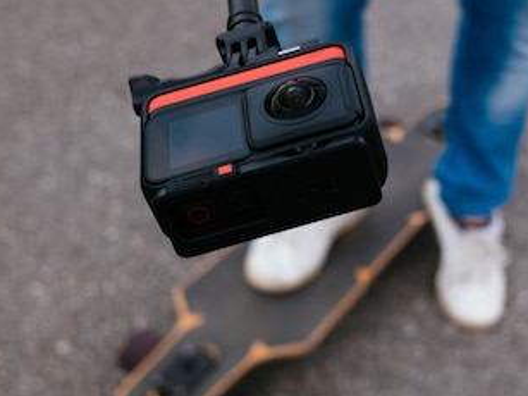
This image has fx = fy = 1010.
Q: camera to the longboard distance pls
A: 1.54 m
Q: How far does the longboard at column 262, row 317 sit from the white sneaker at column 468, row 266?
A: 0.33 m
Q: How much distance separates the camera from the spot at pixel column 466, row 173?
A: 1.53 m
